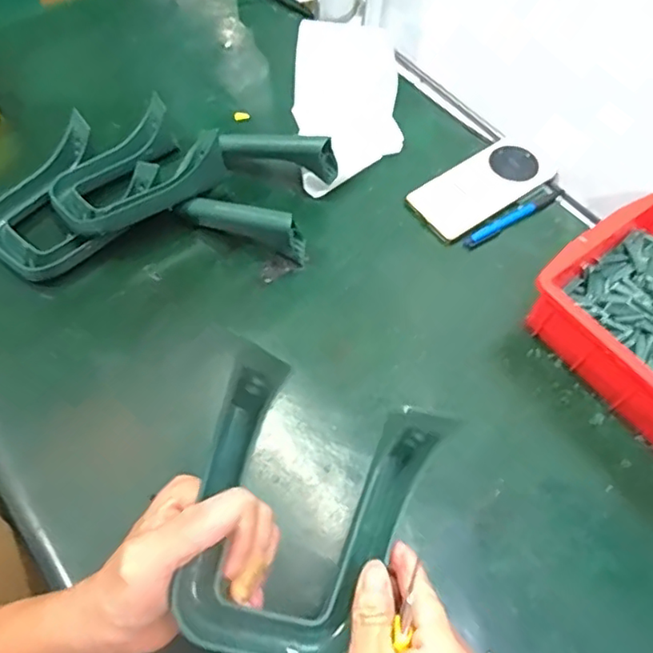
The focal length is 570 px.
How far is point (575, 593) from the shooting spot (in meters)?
0.438

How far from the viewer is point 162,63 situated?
72.1cm

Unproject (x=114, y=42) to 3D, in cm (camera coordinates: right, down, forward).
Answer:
(-26.9, -36.2, 72.7)

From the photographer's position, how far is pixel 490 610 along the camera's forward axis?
0.431 metres

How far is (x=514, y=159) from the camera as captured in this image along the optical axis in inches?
25.33

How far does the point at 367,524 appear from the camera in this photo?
343mm

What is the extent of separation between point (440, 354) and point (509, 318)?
8.1 cm

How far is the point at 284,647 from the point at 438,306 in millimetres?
344

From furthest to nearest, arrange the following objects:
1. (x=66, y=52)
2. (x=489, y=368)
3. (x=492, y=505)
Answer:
(x=66, y=52)
(x=489, y=368)
(x=492, y=505)

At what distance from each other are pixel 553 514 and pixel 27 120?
698 millimetres

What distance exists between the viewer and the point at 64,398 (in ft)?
1.638

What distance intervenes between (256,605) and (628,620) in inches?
11.85

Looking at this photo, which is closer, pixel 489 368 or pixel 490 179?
pixel 489 368

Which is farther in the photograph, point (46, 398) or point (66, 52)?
point (66, 52)

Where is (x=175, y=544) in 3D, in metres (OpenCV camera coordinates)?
(-0.074, 0.107, 0.281)

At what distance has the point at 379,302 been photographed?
566 mm

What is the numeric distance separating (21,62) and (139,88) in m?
0.153

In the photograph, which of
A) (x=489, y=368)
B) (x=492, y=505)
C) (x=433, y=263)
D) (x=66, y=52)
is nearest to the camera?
(x=492, y=505)

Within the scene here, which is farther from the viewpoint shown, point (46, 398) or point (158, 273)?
point (158, 273)

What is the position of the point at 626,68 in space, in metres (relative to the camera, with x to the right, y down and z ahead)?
(0.347, -0.298, 0.661)

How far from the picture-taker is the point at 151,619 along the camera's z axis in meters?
0.301

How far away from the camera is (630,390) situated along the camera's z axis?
48.7 cm

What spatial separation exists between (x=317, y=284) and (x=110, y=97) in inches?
14.29
